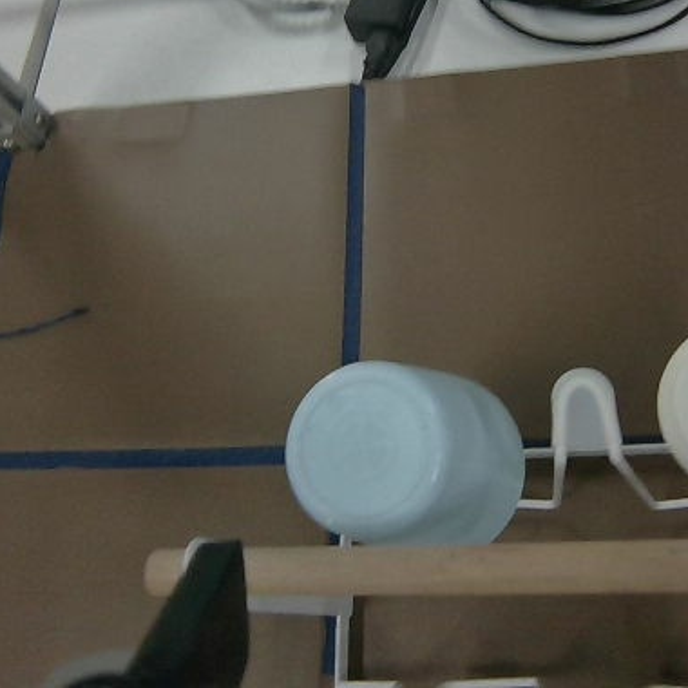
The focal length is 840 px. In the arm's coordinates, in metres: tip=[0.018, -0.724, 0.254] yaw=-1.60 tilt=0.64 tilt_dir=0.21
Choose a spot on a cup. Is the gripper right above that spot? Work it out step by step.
Cup: pixel (404, 453)
Going straight down, the gripper lands at: (569, 649)
Error right in the image ≈ -0.038 m
Error up in the image ≈ 0.046 m
Image right, in the arm's axes = (cos(yaw), sin(yaw)) = (cos(-1.60), sin(-1.60)) = (-0.029, -1.000)
Image up, in the arm's axes = (-sin(yaw), cos(yaw)) = (1.000, -0.029)
Move = error right × image right + error up × image up = -0.038 × (-0.029, -1.000) + 0.046 × (1.000, -0.029) = (0.047, 0.037) m
Target = tip + move = (0.018, -0.724) + (0.047, 0.037) = (0.065, -0.687) m
Length of the move = √(0.047² + 0.037²) = 0.060 m
Lined up (within 0.02 m)? 0.060 ≥ 0.02, so no
